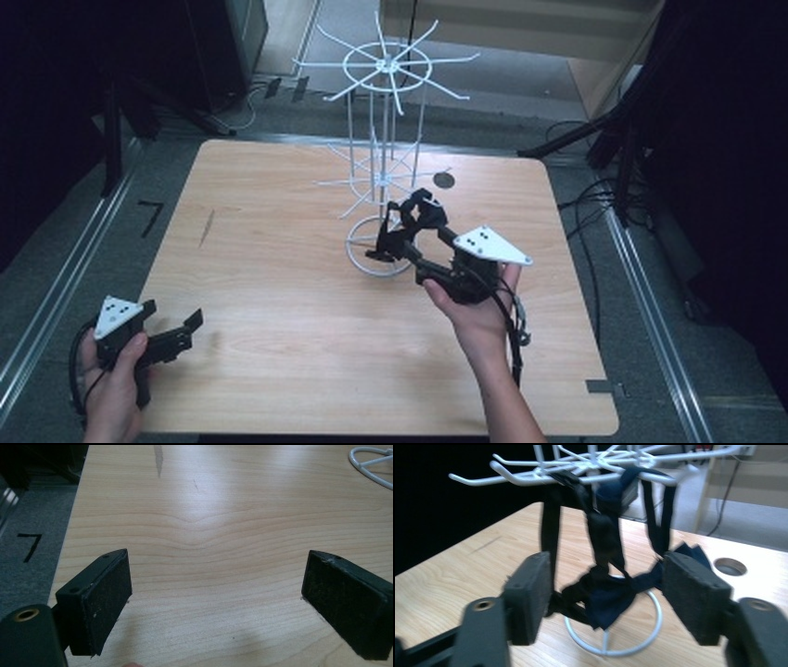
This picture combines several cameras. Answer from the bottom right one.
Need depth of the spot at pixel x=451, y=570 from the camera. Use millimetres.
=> 403
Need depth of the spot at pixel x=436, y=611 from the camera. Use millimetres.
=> 319
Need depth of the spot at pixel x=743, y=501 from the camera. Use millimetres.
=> 1233
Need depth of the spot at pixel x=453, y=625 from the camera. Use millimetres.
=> 296
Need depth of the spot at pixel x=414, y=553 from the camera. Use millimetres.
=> 730
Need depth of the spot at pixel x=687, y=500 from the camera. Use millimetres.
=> 2084
